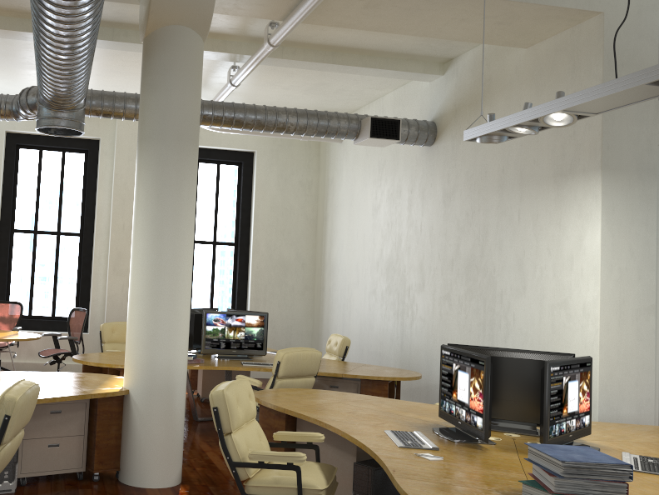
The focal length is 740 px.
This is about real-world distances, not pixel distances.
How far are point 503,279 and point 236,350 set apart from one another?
9.91 feet

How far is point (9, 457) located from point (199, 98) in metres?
3.32

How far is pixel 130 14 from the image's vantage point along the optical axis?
7.59 metres

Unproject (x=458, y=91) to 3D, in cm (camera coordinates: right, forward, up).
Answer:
(147, 912, 184)

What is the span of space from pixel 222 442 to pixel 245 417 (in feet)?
0.98

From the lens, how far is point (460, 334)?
28.8 ft

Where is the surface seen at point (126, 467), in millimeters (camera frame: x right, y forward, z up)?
(-1601, 5723, -1751)

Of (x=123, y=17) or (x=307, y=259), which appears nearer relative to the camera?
(x=123, y=17)

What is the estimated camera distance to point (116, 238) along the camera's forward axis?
38.7ft

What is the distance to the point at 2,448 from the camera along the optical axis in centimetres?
367

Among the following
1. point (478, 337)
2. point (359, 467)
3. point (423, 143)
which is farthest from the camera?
point (423, 143)

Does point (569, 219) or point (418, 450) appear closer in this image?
point (418, 450)

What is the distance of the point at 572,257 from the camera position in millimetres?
7164

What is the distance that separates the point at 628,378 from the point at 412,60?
173 inches

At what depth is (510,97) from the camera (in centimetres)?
815

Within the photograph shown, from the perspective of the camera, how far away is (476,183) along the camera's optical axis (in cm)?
866

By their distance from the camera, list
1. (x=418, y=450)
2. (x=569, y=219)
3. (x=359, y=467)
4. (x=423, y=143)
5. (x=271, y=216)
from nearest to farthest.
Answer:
(x=418, y=450), (x=359, y=467), (x=569, y=219), (x=423, y=143), (x=271, y=216)

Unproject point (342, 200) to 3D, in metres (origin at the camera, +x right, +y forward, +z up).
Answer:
(0.19, 12.27, 0.77)

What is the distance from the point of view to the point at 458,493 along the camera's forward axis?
3.61 m

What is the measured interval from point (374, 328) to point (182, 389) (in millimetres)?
5292

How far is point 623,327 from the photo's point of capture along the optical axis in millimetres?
6899

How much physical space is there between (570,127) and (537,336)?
1.96 m

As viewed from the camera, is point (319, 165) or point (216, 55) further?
point (319, 165)
